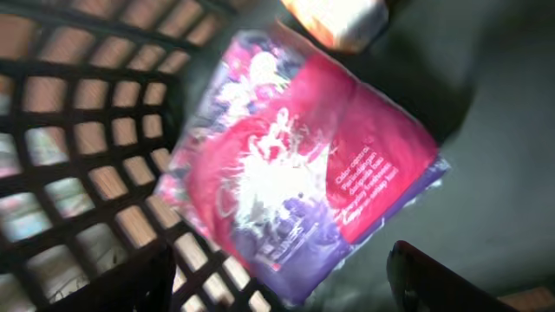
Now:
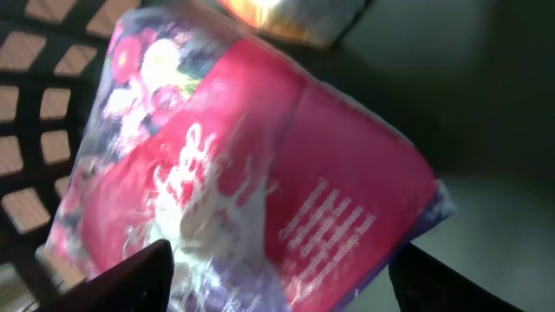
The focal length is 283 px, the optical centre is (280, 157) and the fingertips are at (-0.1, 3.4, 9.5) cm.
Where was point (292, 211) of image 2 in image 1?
[345, 165]
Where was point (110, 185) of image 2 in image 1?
[214, 148]
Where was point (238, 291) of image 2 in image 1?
[303, 220]
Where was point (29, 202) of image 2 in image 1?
[140, 165]
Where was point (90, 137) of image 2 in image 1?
[202, 115]
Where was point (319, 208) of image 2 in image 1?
[363, 164]
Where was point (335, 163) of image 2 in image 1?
[375, 135]
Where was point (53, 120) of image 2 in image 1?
[152, 106]
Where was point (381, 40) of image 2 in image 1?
[397, 46]
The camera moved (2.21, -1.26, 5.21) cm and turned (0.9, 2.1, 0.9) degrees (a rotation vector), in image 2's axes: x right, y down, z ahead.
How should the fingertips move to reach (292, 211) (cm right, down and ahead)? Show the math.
Match in image 1: (345, 165)
Lens distortion: small
Without the rotation = (345, 165) rotated by (-0.9, -2.1, -0.9) degrees = (334, 168)
Shift in y = 168 - 211 = -43 px
Pixels from centre = 168 - 157 = 11 px
Depth = (focal length * move down - pixels from centre * move ahead) / shift = (283 * (-1.26) - 11 * 5.21) / (-43) = (-356.58 - 57.31) / (-43) = -413.89 / (-43) = 9.6 cm
Right of the camera = (x - centre x) * depth / focal length = (292 - 280) * 9.6 / 283 = 0.4 cm
Down from the camera = (y - centre y) * depth / focal length = (211 - 157) * 9.6 / 283 = 1.8 cm
Offset = (right, down, depth) - fingertips = (0.4, 1.8, 9.6) - (-0.1, 3.4, 9.5) = (0.5, -1.6, 0.1) cm
Is that point where the fingertips would close? maybe
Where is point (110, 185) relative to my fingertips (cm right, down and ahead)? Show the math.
Match in image 1: (214, 148)
Lens distortion: small
Without the rotation = (214, 148) rotated by (-0.9, -2.1, -0.9) degrees = (203, 154)
Shift in x = 203 - 110 = 93 px
Pixels from centre = 203 - 280 = -77 px
Depth = (focal length * move right - pixels from centre * move ahead) / shift = (283 * 2.21 - (-77) * 5.21) / 93 = (625.43 - (-401.17)) / 93 = 1026.6 / 93 = 11.0 cm
Right of the camera = (x - centre x) * depth / focal length = (110 - 280) * 11.0 / 283 = -6.6 cm
Down from the camera = (y - centre y) * depth / focal length = (185 - 157) * 11.0 / 283 = 1.1 cm
Offset = (right, down, depth) - fingertips = (-6.6, 1.1, 11.0) - (-0.1, 3.4, 9.5) = (-6.5, -2.3, 1.5) cm
Is that point where the fingertips would close? no
